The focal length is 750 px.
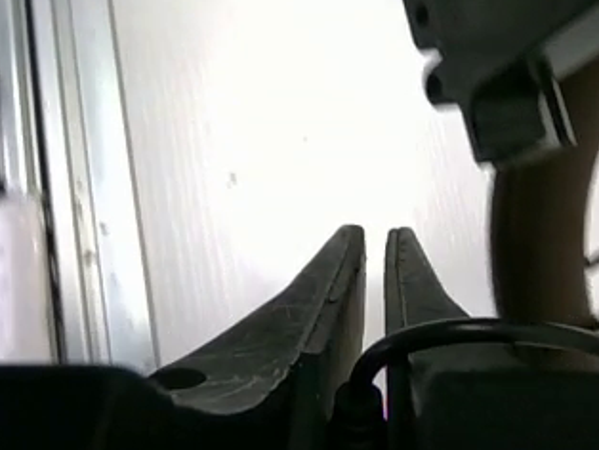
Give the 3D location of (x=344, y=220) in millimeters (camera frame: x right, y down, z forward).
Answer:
(22, -3, 364)

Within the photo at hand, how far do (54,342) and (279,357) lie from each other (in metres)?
0.287

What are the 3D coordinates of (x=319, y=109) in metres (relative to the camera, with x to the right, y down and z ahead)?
(0.010, -0.058, 0.377)

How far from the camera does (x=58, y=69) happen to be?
1.284 ft

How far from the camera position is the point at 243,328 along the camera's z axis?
3.73 inches

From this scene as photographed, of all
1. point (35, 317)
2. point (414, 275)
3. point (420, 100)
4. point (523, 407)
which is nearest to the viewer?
point (523, 407)

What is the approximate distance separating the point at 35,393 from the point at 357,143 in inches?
13.49

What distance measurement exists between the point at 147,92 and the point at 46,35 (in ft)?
0.215

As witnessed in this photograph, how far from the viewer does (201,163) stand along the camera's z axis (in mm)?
371

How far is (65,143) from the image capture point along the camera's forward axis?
0.378 metres

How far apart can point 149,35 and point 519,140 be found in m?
0.329

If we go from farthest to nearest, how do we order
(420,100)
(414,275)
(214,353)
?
1. (420,100)
2. (414,275)
3. (214,353)

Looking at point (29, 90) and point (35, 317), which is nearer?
point (35, 317)

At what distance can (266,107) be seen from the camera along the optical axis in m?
0.377

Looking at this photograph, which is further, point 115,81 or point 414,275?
point 115,81

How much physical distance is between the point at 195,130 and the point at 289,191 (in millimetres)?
55

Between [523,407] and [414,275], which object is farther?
[414,275]

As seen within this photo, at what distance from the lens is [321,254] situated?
0.123m

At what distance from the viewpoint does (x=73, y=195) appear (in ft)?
1.212

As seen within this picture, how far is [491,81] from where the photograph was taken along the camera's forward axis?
78 millimetres

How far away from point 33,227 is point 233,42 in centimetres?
13.0

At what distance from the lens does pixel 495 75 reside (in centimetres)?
7.7

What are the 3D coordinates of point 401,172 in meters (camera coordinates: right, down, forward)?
(0.051, -0.026, 0.369)
